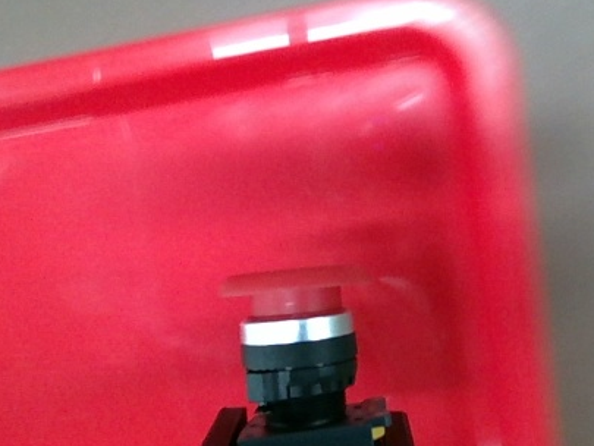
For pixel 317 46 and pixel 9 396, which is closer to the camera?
pixel 317 46

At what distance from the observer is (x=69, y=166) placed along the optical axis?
26.8 centimetres

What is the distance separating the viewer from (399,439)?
138mm

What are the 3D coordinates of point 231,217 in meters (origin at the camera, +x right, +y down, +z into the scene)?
(-0.029, -0.002, 0.262)

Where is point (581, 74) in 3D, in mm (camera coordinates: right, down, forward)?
(117, -62, 225)

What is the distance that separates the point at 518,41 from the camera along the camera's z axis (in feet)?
0.741

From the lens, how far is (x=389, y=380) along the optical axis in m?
0.267

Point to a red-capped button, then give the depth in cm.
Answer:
[295, 335], 14.1 cm

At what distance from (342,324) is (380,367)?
131 mm

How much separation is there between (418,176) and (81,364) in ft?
0.618

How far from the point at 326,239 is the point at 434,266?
0.050 m

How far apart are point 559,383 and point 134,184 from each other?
8.54 inches

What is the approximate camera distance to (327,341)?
14.2cm

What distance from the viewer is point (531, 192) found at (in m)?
0.238

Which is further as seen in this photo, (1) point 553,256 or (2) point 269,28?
(1) point 553,256

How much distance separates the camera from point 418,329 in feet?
0.850

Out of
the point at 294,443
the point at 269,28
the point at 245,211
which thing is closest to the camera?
the point at 294,443

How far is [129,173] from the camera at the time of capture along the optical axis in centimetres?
26.5
